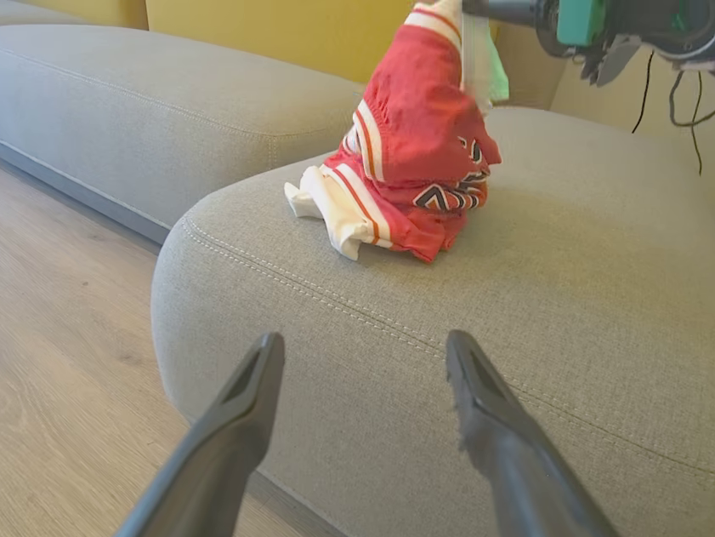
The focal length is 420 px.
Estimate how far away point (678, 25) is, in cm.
20.9
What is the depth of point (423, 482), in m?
0.31
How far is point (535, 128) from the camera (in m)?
0.74
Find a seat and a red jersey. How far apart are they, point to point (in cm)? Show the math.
Seat: pixel (558, 299), depth ≈ 31.4 cm
Red jersey: pixel (414, 162), depth ≈ 30.2 cm
Offset in the image plane ≈ 14.9 cm
Depth offset = 31.4 - 30.2 = 1.2 cm
Total distance = √(offset in the image plane² + depth offset²) = √(14.9² + 1.2²) = 14.9 cm
